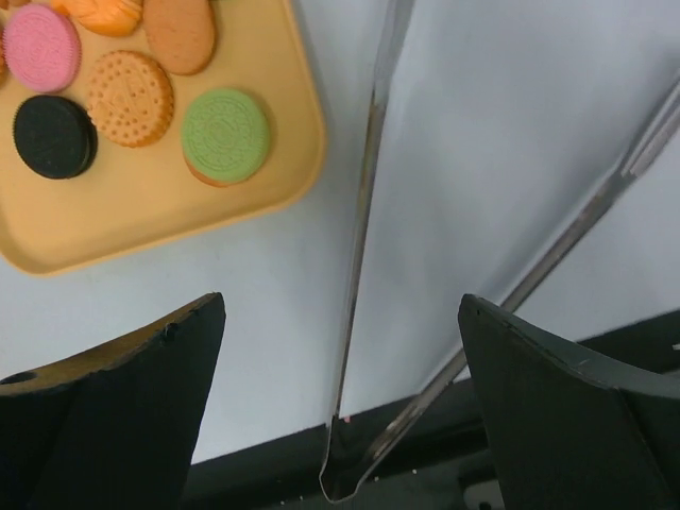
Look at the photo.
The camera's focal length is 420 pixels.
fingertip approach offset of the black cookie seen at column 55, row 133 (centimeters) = 11
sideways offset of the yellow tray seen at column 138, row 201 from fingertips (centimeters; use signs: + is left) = 11
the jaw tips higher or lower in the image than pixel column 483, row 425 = higher
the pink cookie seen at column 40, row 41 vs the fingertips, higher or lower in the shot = higher
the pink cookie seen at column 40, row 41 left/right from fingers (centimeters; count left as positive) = 16
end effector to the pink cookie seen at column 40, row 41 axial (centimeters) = 15
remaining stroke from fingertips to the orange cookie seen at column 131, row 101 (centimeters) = 11
